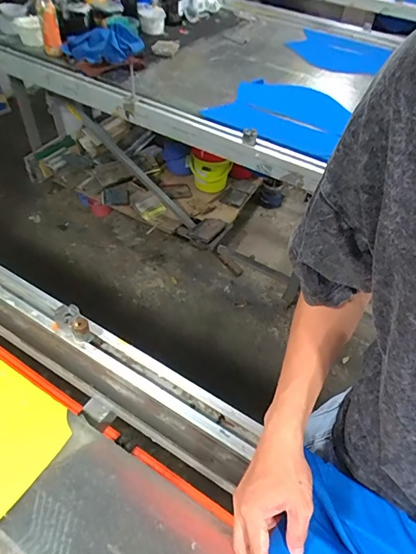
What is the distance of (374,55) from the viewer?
67.47 inches

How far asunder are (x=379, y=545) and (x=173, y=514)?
0.250 metres

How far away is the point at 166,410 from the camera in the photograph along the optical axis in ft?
1.869

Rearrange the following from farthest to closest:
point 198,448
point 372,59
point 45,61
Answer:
point 372,59 → point 45,61 → point 198,448

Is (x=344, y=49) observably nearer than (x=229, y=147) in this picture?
No

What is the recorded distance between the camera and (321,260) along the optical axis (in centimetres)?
39.2

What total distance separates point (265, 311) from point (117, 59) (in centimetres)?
112.7

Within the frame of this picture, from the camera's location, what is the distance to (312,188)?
40.57 inches

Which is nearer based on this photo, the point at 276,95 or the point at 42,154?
the point at 276,95

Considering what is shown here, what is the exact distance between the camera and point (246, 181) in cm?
198.2

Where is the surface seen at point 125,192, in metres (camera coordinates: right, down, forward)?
(-0.391, -0.400, 1.841)

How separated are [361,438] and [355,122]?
1.278 feet

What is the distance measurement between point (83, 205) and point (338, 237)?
1.864 meters

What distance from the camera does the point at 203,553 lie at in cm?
46.5

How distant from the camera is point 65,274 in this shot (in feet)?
5.627

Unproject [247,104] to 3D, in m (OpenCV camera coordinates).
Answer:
(0.125, -0.548, 1.234)

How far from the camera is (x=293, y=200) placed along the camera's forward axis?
86.49 inches

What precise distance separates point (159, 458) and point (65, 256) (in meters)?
1.242

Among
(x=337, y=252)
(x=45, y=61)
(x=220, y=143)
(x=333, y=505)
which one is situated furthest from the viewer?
(x=45, y=61)

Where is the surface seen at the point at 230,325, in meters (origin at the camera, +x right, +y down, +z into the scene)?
(0.099, 0.210, 1.675)

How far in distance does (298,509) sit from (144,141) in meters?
1.978

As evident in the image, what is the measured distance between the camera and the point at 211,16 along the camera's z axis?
1806mm

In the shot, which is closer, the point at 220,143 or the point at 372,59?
the point at 220,143
